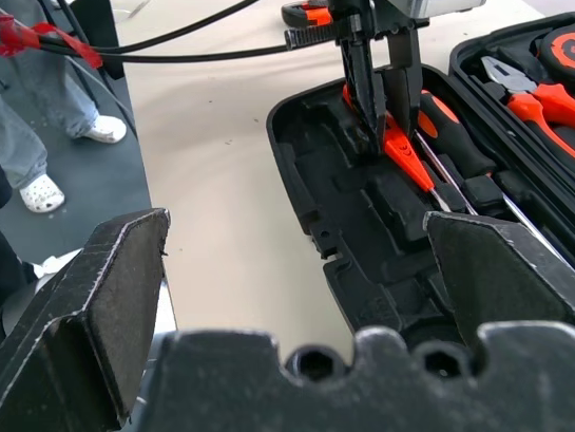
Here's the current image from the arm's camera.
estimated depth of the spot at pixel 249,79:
37 cm
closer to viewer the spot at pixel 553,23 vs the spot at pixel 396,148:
the spot at pixel 396,148
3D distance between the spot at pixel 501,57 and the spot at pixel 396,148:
13 cm
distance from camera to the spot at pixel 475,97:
30 cm
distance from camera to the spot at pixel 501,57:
32 cm
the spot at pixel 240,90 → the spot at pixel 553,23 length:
25 cm
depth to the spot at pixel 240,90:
36 cm
